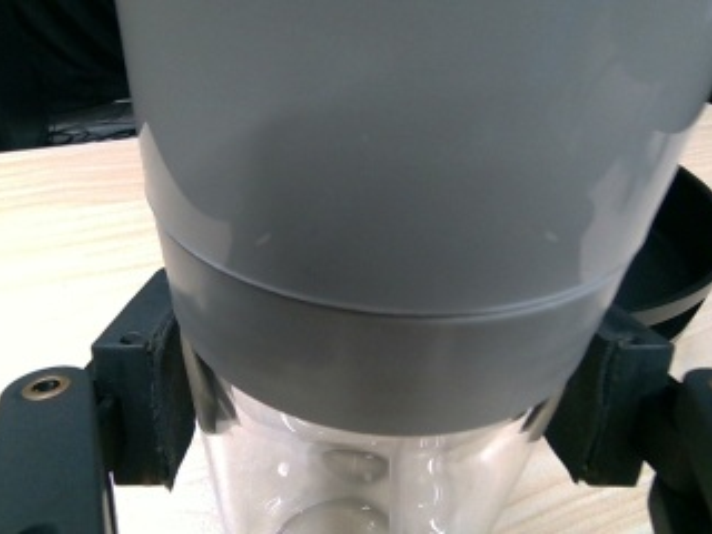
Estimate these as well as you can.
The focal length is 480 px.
Prompt: The cup at (401, 223) further away than the spot at (110, 192)?
Response: No

Prompt: Distance of the spot at (584, 386) from the lens?
Response: 8.2 cm, roughly.

Prompt: Need the closer of the spot at (139, 239) and the spot at (134, 466) to the camera.
Response: The spot at (134, 466), by the look of it.

Prompt: Find the distance between the spot at (666, 270) and the cup at (401, 223).
Response: ~28.6 cm

Prompt: Work out how far the spot at (134, 466) is from the spot at (139, 239).
Response: I'd say 23.5 cm.

Prompt: Q: distance between the spot at (403, 241) and the spot at (110, 192)?
Response: It comes to 33.5 cm.

Prompt: What's the difference between how far the spot at (261, 441) is and how far the spot at (403, 241) is from the camera?
Response: The spot at (261, 441) sits 2.2 cm further back.

